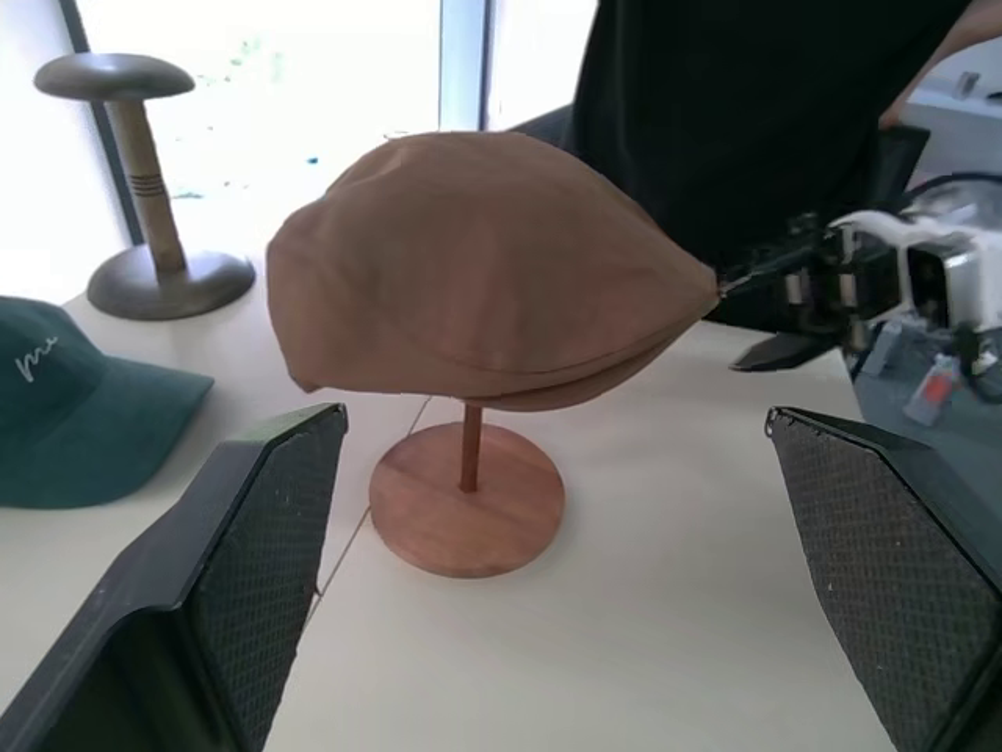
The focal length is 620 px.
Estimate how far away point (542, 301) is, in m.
0.270
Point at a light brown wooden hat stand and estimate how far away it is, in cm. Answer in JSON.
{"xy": [464, 494], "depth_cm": 43.2}
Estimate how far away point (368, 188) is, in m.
0.285
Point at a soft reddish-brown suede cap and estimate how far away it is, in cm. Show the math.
Position in the image: (472, 267)
Edges: (268, 271), (711, 271)
Size in pixels = 711 - 268 = 443 px
Physical size ≈ 21.1 cm
Distance from the camera = focal length × physical size / size in pixels = 620 × 21.1 / 443 = 29.5 cm
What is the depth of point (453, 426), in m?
0.484
